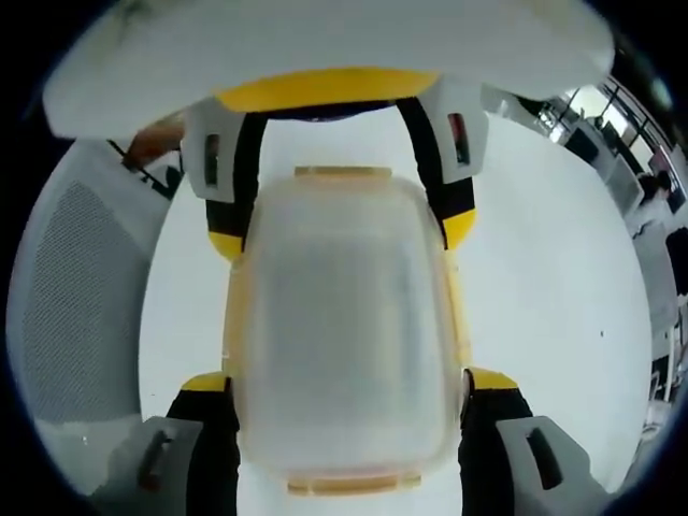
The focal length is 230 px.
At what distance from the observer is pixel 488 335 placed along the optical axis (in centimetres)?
17.0

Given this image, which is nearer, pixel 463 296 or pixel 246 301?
pixel 246 301

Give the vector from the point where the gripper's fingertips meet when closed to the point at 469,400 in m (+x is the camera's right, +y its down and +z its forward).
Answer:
(0.039, 0.001, -0.055)

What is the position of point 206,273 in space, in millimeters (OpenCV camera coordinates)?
(-129, 8, 180)

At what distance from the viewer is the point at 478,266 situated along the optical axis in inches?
7.76

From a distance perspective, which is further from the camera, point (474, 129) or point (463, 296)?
point (463, 296)

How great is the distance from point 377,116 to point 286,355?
0.335 meters

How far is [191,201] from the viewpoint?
21.2cm

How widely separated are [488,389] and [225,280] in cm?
20.3

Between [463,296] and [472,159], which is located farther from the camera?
[463,296]

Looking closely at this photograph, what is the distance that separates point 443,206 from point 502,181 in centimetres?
25.4

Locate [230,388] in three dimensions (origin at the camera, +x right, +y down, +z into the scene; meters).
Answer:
(-0.050, 0.053, 0.078)

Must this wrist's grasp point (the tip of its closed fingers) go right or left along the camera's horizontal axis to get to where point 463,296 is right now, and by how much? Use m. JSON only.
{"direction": "right", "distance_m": 0.093}

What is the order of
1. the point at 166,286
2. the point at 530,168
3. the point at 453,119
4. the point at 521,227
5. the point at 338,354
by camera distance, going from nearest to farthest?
the point at 453,119 → the point at 338,354 → the point at 166,286 → the point at 521,227 → the point at 530,168

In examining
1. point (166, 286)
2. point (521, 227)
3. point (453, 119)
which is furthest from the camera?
point (521, 227)

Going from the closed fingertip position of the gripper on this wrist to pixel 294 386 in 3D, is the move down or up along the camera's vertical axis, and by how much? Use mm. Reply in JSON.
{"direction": "down", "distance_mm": 22}

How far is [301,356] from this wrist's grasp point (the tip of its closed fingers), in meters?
0.042

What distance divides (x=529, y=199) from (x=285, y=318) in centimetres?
35.6

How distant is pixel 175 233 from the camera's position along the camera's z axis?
0.638 ft

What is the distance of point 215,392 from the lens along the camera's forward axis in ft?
0.231

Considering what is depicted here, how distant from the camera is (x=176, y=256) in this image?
0.184 meters

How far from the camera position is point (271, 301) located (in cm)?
14.7

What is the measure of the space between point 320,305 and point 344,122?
0.264 m

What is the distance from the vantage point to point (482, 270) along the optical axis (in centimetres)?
19.6

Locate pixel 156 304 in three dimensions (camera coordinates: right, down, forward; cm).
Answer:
(-18.8, 3.9, 16.3)

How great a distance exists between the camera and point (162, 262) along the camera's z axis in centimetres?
18.0

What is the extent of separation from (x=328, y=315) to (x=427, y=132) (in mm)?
120
